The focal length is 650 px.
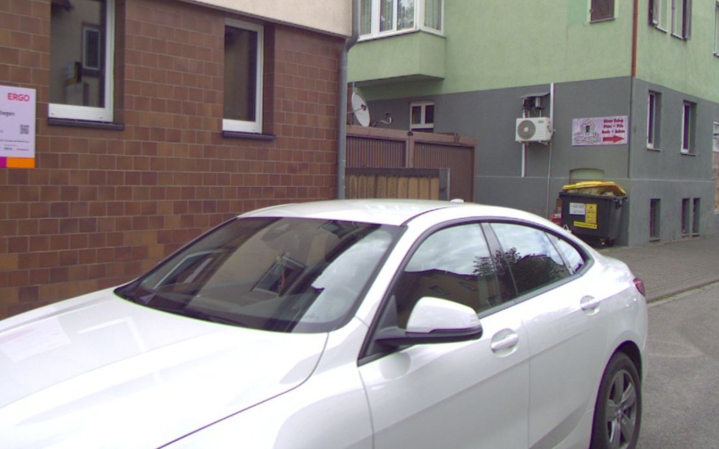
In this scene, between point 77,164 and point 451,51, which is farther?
point 451,51

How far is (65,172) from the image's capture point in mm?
5798

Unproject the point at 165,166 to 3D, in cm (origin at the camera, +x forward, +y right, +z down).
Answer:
(666, -205, -59)

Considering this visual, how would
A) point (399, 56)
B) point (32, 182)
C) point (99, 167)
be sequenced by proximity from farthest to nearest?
point (399, 56) → point (99, 167) → point (32, 182)

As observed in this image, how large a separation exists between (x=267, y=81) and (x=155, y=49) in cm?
171

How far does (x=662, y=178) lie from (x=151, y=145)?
15150mm

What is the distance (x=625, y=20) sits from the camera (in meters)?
16.6

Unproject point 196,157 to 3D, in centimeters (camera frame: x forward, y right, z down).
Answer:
(697, -178, -70)

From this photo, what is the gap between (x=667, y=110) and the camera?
1840cm

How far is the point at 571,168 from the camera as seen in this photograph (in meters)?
17.6

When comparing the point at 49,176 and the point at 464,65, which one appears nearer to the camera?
the point at 49,176

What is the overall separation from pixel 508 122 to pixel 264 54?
469 inches

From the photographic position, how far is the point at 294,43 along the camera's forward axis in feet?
26.1

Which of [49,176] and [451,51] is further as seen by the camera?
[451,51]

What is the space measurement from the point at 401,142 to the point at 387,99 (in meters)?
6.53

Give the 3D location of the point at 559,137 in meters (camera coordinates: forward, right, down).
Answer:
(17.77, 5.02, -2.19)

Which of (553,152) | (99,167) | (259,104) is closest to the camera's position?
(99,167)

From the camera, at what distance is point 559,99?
696 inches

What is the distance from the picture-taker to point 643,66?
55.7 feet

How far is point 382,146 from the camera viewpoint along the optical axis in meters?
14.4

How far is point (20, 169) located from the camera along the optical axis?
5483 mm

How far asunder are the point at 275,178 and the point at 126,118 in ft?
7.05

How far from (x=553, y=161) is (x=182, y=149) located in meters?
13.0
